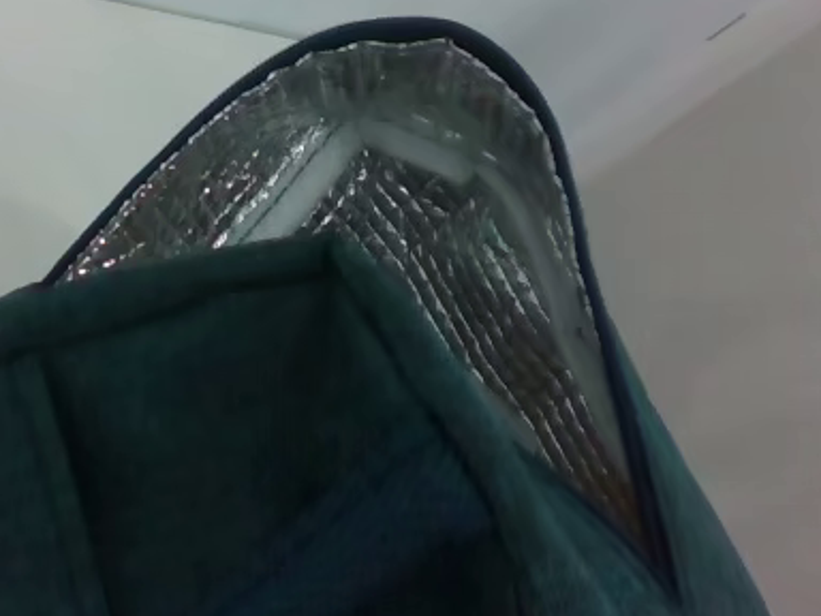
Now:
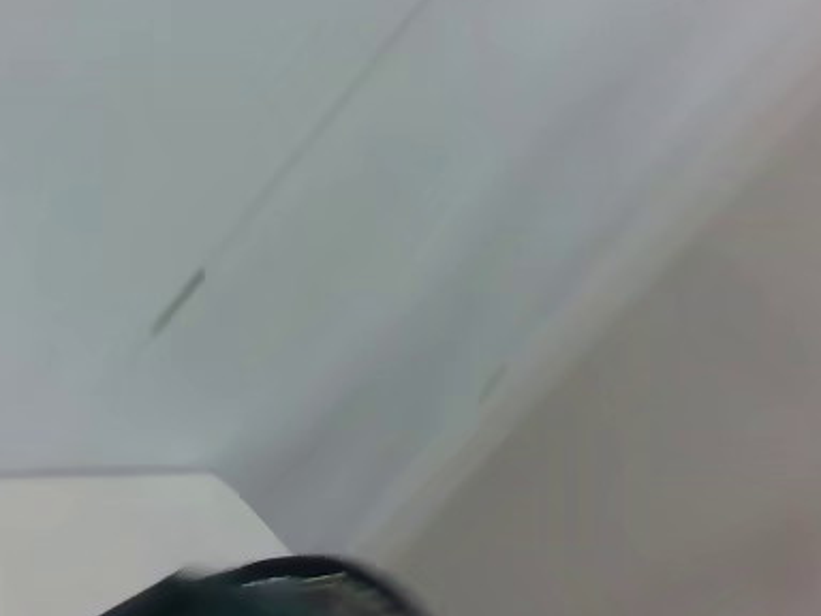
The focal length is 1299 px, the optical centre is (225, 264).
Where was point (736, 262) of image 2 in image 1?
out of view
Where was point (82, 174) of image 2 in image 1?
out of view
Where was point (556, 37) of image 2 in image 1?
out of view
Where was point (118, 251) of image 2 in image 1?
out of view
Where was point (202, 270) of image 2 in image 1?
out of view
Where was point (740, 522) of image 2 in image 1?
out of view
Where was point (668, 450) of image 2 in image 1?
out of view
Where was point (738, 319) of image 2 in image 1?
out of view
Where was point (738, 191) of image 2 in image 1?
out of view
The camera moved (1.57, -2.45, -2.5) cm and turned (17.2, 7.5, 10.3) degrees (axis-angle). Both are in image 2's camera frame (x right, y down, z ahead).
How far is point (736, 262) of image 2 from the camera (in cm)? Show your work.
In image 1: out of view, so can't triangulate
Depth ≈ 145.1 cm
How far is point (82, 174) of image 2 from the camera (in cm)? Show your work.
In image 1: out of view, so can't triangulate
Depth ≈ 51.6 cm
